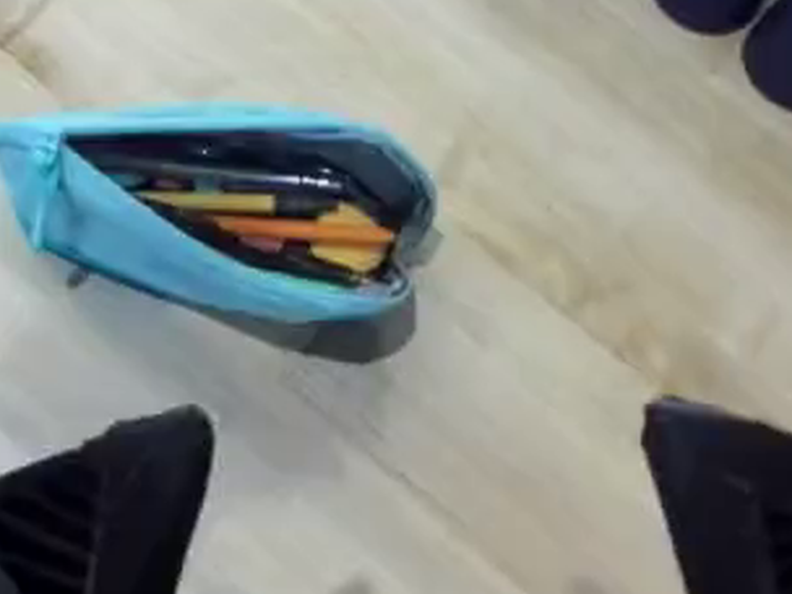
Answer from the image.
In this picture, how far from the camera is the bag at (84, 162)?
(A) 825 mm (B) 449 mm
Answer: (B) 449 mm
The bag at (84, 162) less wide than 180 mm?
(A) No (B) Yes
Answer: (B) Yes
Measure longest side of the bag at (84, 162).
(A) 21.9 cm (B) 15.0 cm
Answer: (A) 21.9 cm
